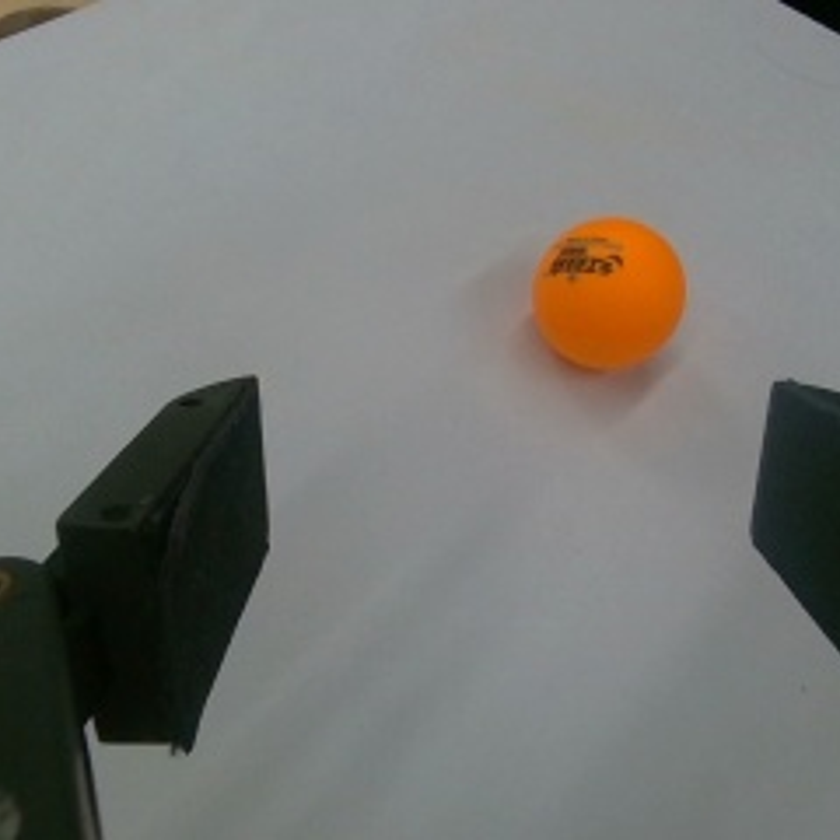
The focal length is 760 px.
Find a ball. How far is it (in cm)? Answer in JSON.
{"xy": [610, 288], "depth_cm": 18.7}
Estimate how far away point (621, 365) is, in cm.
20.2
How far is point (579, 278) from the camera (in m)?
0.19
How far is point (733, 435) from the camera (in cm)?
21.2
